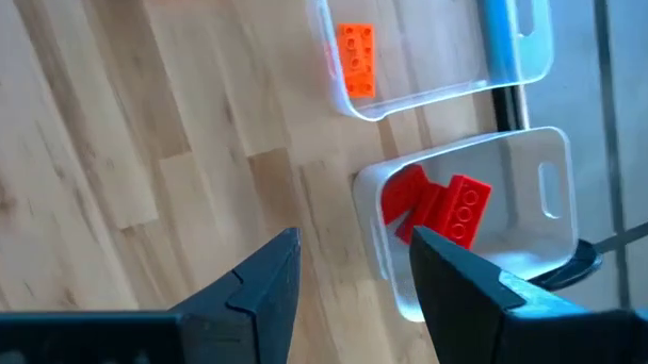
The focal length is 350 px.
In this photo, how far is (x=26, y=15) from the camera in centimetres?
26.5

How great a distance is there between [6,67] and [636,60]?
2.198 meters

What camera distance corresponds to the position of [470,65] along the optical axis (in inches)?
14.57

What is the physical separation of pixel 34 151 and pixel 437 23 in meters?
0.385

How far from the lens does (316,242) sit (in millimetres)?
352

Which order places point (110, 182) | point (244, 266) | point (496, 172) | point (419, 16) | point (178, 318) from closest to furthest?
1. point (178, 318)
2. point (244, 266)
3. point (110, 182)
4. point (419, 16)
5. point (496, 172)

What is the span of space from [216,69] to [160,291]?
0.208m

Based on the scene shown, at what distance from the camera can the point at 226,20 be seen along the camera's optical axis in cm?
30.3

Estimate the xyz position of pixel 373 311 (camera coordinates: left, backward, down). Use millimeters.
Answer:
(-55, -381, 143)

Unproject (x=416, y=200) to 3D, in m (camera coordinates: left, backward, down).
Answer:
(-0.093, -0.349, 0.019)

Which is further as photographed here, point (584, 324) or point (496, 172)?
point (496, 172)

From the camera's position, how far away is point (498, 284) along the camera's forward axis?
0.068 meters

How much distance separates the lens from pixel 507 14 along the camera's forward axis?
33.5cm

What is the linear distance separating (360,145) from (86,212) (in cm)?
25.4

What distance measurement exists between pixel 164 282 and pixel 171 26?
22.7cm

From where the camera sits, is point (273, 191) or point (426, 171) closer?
point (273, 191)

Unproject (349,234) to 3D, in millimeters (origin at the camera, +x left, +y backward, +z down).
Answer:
(-26, -361, 55)

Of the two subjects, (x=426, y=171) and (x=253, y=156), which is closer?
(x=253, y=156)

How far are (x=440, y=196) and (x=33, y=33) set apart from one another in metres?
0.364

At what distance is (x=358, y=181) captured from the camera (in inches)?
13.71

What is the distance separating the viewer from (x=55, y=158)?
0.925 ft

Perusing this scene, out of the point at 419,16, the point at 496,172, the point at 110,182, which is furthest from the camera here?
the point at 496,172

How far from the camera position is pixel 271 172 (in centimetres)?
33.1
